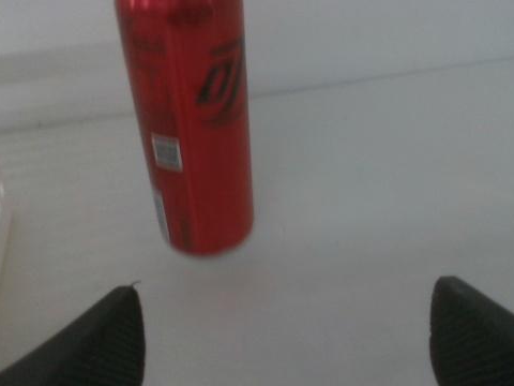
Is the can at pixel column 190, row 119 located on the left relative to the gripper in this image? yes
How far above or below the gripper's pointing line does the can at pixel column 190, row 119 sit in the in-hand camera (cm)? Count down as positive. -2.5
Along the gripper's pointing direction, would the can at pixel column 190, row 119 lie beyond a 5.8 centimetres advance? yes
